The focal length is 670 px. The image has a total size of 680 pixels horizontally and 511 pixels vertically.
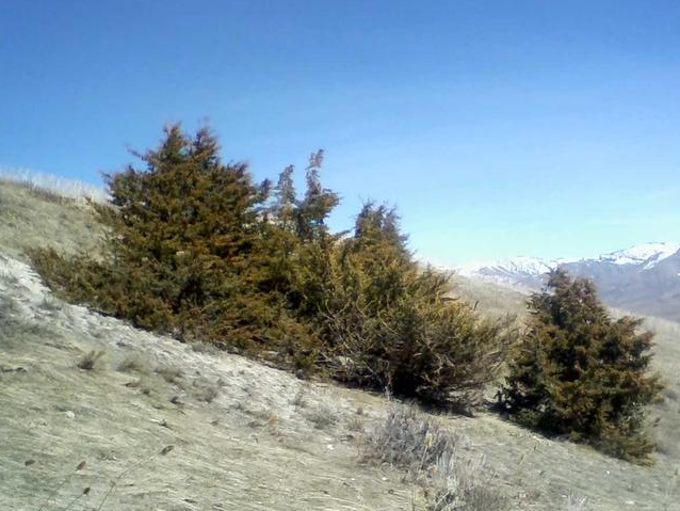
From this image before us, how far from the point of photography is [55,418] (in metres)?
5.99

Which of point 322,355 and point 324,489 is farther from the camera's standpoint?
point 322,355

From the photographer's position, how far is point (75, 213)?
2407 centimetres

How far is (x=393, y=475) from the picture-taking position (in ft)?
23.6

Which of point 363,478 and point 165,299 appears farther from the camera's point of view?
point 165,299

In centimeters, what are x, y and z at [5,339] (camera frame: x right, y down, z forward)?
(-391, 99, 781)

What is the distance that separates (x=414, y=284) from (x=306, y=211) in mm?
5328

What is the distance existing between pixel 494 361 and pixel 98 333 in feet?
24.3

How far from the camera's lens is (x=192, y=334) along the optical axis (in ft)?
39.7

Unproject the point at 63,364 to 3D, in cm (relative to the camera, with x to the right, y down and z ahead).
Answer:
(-324, 127, 781)

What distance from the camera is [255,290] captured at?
45.3 feet

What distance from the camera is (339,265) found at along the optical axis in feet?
46.7

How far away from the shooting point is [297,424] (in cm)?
900

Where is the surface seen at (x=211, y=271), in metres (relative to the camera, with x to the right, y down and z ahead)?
(-2.45, 0.31, 12.74)

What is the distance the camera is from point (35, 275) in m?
12.9

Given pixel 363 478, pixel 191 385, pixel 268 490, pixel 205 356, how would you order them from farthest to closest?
pixel 205 356 → pixel 191 385 → pixel 363 478 → pixel 268 490

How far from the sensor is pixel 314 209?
60.2 feet

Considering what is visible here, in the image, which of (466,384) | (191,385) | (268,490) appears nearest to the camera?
(268,490)

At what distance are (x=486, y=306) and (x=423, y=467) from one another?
2942cm

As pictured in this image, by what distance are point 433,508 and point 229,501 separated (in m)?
1.94

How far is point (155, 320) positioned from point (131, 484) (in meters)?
6.96

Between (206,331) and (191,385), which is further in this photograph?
(206,331)

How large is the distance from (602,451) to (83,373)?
988 centimetres
